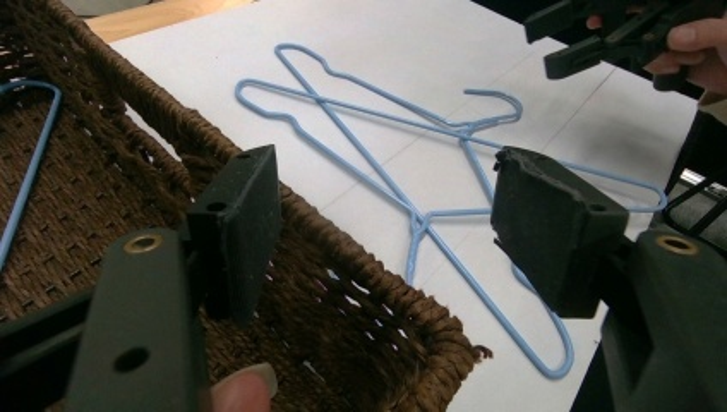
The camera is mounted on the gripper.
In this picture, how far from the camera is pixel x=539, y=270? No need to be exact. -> roughly 92 mm
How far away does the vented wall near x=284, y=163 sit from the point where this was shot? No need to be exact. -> not in this picture
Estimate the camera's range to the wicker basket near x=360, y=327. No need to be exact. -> roughly 139 mm
